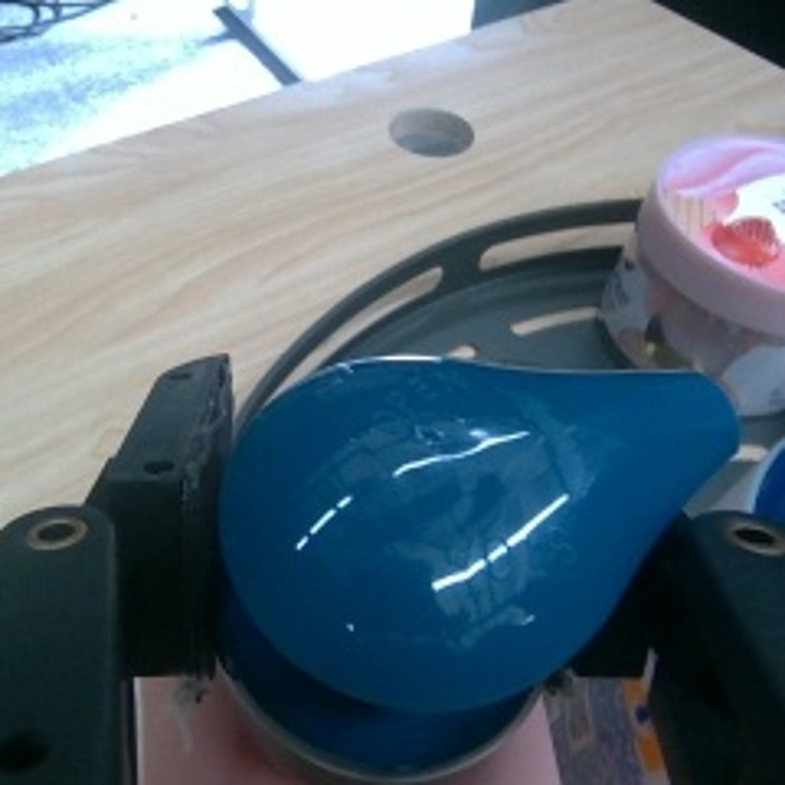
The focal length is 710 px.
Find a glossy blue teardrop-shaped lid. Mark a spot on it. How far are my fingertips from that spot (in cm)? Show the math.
Where the fingertips would meet: at (358, 440), depth ~ 11.4 cm
Glossy blue teardrop-shaped lid: at (453, 495), depth ~ 7.4 cm
Ahead = object depth - fingertip depth = 7.4 - 11.4 = -4.0 cm
Right of the fingertips ~ 0.7 cm
Down from the fingertips ~ 0.3 cm
Straight-line distance = sqrt(ahead**2 + right**2 + down**2) = sqrt((-4.0)**2 + 0.7**2 + 0.3**2) = 4.1 cm
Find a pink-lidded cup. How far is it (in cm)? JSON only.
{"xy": [776, 253], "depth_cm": 24.8}
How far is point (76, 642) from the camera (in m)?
0.06
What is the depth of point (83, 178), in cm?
38.4
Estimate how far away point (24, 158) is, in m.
1.40
